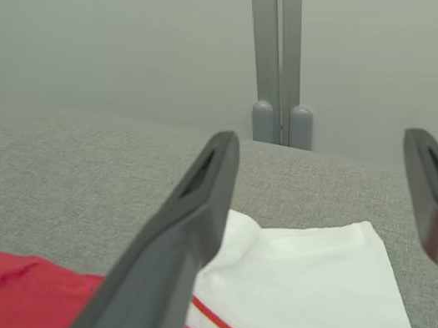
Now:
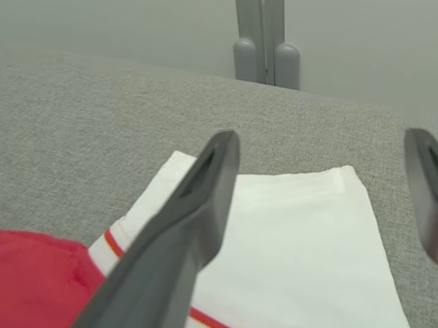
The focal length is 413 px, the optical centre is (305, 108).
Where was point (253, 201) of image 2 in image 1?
[285, 251]
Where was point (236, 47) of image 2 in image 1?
[254, 110]
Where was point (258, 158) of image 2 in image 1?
[288, 214]
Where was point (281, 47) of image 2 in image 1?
[296, 110]
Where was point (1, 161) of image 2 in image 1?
[69, 214]
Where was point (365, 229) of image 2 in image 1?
[382, 276]
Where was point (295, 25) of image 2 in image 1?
[309, 89]
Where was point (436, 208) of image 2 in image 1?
on the gripper
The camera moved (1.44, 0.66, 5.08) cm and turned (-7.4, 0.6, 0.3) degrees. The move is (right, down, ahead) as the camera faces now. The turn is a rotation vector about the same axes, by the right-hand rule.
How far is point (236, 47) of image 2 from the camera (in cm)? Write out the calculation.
Match in image 1: (254, 110)
Lens distortion: small
Corrected for the turn = (254, 110) rotated by (7.4, -0.6, -0.3) degrees = (249, 57)
Parallax in x = 249 - 236 = 13 px
Pixels from centre = 249 - 305 = -56 px
Depth = (focal length × move right - pixels from centre × move ahead) / parallax = (413 × 1.44 - (-56) × 5.08) / 13 = (594.72 - (-284.48)) / 13 = 879.2 / 13 = 67.6 cm
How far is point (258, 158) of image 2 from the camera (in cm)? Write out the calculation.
Match in image 1: (288, 214)
Lens distortion: small
Corrected for the turn = (288, 214) rotated by (7.4, -0.6, -0.3) degrees = (285, 159)
Parallax in x = 285 - 258 = 27 px
Pixels from centre = 285 - 305 = -20 px
Depth = (focal length × move right - pixels from centre × move ahead) / parallax = (413 × 1.44 - (-20) × 5.08) / 27 = (594.72 - (-101.6)) / 27 = 696.32 / 27 = 25.8 cm
